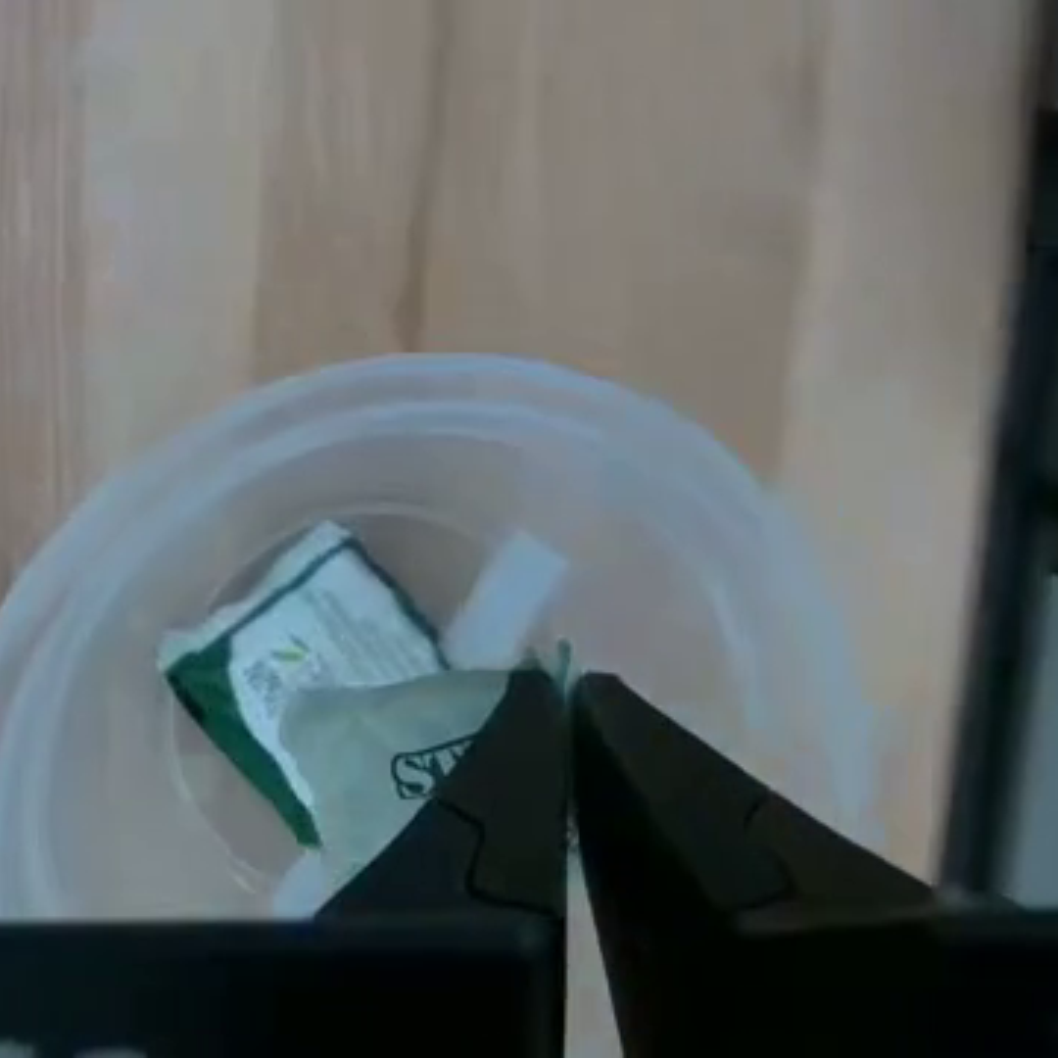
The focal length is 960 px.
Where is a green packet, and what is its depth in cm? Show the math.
Position in the image: (327, 630)
Edges: (227, 753), (406, 597)
Size in pixels = sqrt((406 - 227)^2 + (753 - 597)^2) = 237 px
Physical size ≈ 3.4 cm
Depth = focal length * physical size / size in pixels = 960 * 3.4 / 237 = 13.8 cm
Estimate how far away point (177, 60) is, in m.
0.136
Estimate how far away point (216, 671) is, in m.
0.139
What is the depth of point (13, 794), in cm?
14.2
